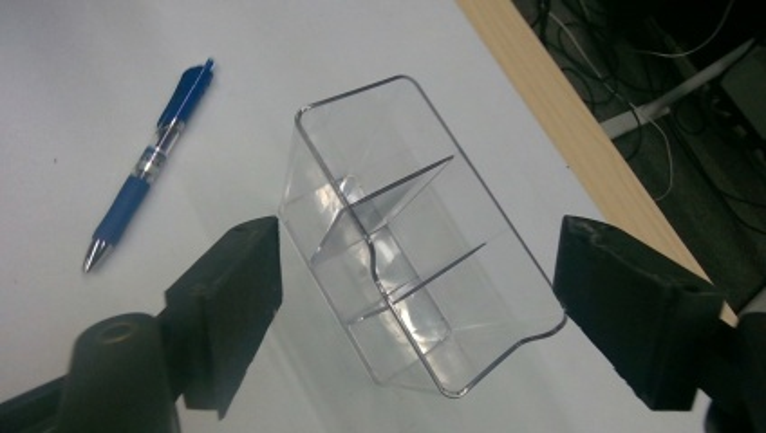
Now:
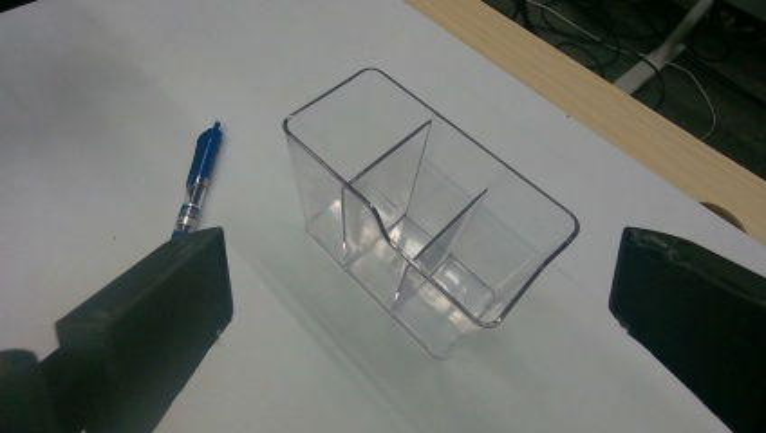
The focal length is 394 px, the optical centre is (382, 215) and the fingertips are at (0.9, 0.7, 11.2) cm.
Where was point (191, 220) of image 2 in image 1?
[154, 167]
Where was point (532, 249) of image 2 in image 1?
[509, 314]
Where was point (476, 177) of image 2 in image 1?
[478, 226]
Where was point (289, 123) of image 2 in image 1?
[304, 115]
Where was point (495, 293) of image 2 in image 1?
[452, 331]
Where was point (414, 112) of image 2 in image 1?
[438, 140]
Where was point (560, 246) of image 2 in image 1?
[543, 333]
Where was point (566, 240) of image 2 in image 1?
[551, 330]
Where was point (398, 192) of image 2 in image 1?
[389, 207]
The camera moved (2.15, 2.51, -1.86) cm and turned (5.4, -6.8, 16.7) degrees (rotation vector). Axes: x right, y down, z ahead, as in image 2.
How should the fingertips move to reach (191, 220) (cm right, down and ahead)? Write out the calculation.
Match in image 1: (154, 167)
Lens distortion: small
Without the rotation = (154, 167) rotated by (-5.4, 6.8, -16.7) degrees = (213, 263)
Parallax in y = 263 - 220 = 43 px
Pixels from centre = 263 - 215 = 48 px
Depth = (focal length * move down - pixels from centre * move ahead) / parallax = (394 * 2.51 - 48 * (-1.86)) / 43 = (988.94 - (-89.28)) / 43 = 1078.22 / 43 = 25.1 cm
Right of the camera = (x - centre x) * depth / focal length = (191 - 382) * 25.1 / 394 = -12.2 cm
Down from the camera = (y - centre y) * depth / focal length = (220 - 215) * 25.1 / 394 = 0.3 cm
From the fingertips = (right, down, depth) - fingertips = (-12.2, 0.3, 25.1) - (0.9, 0.7, 11.2) = (-13.1, -0.4, 13.9) cm
Would the fingertips close on that exact spot? no
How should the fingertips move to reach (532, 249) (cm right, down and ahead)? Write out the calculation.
Match in image 1: (509, 314)
Lens distortion: small
Without the rotation = (509, 314) rotated by (-5.4, 6.8, -16.7) degrees = (597, 309)
Parallax in x = 597 - 532 = 65 px
Pixels from centre = 597 - 382 = 215 px
Depth = (focal length * move right - pixels from centre * move ahead) / parallax = (394 * 2.15 - 215 * (-1.86)) / 65 = (847.1 - (-399.9)) / 65 = 1247 / 65 = 19.2 cm
Right of the camera = (x - centre x) * depth / focal length = (532 - 382) * 19.2 / 394 = 7.3 cm
Down from the camera = (y - centre y) * depth / focal length = (249 - 215) * 19.2 / 394 = 1.7 cm
From the fingertips = (right, down, depth) - fingertips = (7.3, 1.7, 19.2) - (0.9, 0.7, 11.2) = (6.4, 1.0, 8.0) cm
Would the fingertips close on that exact spot? no
